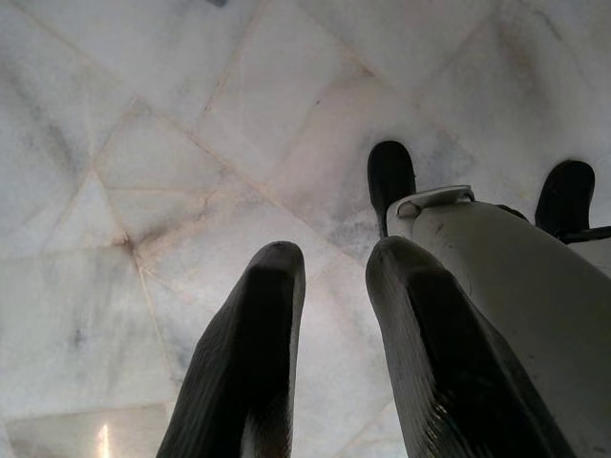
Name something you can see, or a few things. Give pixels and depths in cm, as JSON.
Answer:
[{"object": "floor", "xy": [143, 143], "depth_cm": 65.1}]

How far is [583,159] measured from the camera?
1.997 ft

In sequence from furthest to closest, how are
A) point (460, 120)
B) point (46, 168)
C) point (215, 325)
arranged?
point (46, 168), point (460, 120), point (215, 325)

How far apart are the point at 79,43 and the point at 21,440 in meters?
0.790

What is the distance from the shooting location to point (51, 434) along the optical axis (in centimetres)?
79.2

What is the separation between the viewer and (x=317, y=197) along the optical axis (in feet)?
2.127

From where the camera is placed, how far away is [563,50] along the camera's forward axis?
0.582 meters

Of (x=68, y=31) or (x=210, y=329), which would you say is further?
(x=68, y=31)

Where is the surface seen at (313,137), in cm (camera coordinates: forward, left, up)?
(62.9, -0.8, 14.7)

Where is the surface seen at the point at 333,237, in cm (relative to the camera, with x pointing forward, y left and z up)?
(66.0, -4.3, -1.5)

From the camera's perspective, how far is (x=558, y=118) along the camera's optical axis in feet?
1.969

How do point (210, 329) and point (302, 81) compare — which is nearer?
point (210, 329)

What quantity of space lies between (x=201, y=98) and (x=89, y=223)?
0.304 metres

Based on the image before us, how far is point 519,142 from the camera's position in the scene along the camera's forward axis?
610mm

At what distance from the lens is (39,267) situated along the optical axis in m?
0.715

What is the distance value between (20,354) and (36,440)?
19.4cm

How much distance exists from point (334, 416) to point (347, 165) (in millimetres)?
467

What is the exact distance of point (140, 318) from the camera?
72.1 cm
